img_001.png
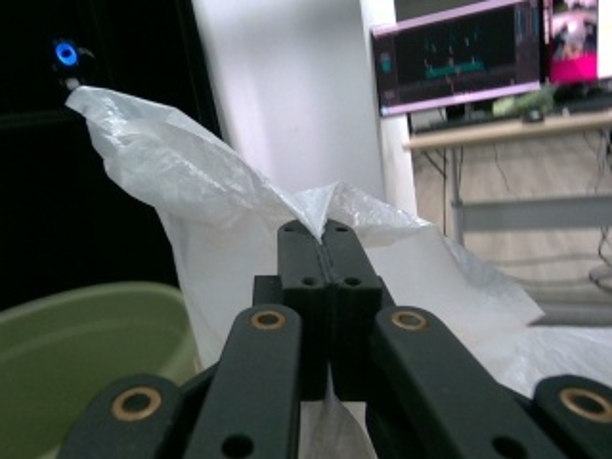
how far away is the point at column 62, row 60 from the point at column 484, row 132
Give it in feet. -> 4.8 feet
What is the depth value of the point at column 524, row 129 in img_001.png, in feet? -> 4.5 feet
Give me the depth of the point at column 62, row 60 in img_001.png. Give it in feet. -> 4.4 feet
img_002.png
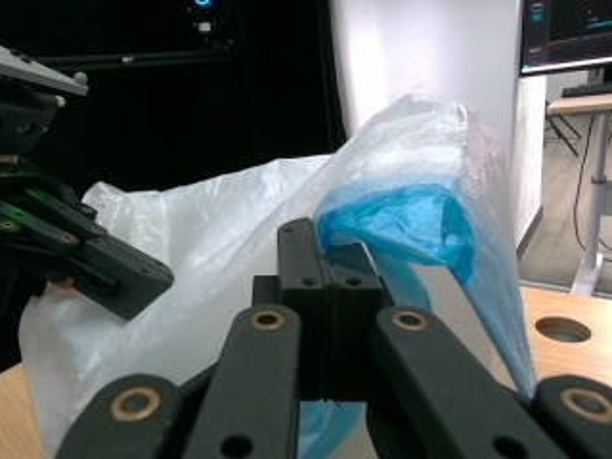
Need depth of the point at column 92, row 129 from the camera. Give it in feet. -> 3.9 feet
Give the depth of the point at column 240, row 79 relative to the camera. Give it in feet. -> 5.3 feet
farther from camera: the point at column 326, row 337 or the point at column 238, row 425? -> the point at column 326, row 337
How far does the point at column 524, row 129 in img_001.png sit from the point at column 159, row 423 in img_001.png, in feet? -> 5.1 feet
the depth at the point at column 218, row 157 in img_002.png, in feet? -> 5.2 feet
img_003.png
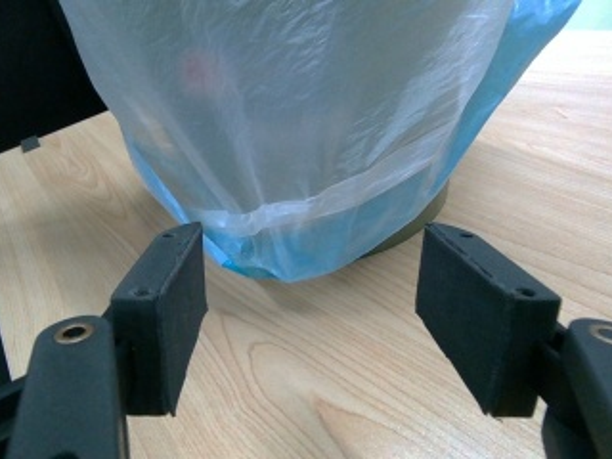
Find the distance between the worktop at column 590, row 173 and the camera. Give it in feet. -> 0.8 feet
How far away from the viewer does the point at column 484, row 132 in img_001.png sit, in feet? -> 4.8 feet
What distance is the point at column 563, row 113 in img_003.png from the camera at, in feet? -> 1.1 feet
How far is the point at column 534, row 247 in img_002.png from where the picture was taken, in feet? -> 6.8 feet
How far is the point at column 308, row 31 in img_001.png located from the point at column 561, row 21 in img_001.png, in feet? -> 3.0 feet
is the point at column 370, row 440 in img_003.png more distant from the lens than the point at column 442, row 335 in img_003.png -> yes
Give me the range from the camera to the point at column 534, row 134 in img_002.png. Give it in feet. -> 6.6 feet
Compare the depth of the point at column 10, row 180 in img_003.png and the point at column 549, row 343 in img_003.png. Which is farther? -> the point at column 10, row 180 in img_003.png
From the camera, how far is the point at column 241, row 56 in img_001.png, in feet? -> 5.9 feet
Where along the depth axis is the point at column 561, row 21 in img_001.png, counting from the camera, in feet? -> 5.1 feet
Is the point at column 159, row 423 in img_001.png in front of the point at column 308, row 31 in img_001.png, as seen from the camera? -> yes
